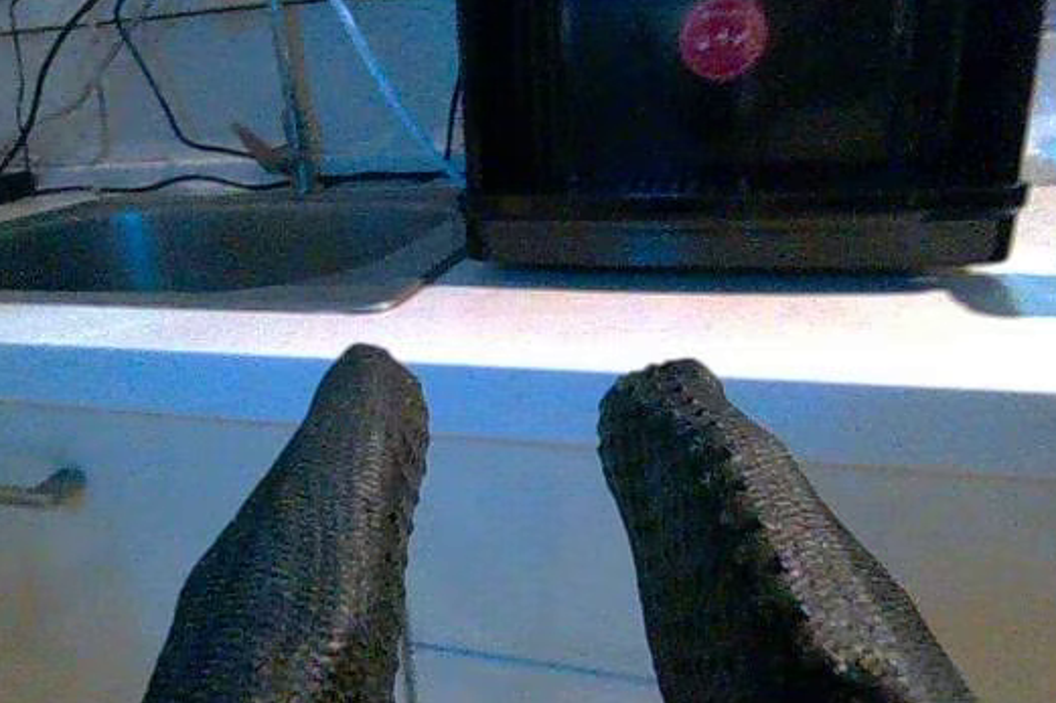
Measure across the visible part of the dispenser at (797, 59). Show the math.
Actual size ≈ 27.4 cm
Endpoints: (463, 59), (1034, 59)
Apparent size = 1034 - 463 = 571 px
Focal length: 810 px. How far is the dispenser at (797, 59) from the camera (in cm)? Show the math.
Distance from the camera = focal length · actual size / apparent size = 810 · 27.4 / 571 = 38.9 cm
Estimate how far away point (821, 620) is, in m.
0.060
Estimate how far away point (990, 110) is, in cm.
37.9
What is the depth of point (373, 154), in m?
0.849
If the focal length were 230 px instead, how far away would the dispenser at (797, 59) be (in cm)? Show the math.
Distance from the camera = focal length · actual size / apparent size = 230 · 27.4 / 571 = 11.0 cm
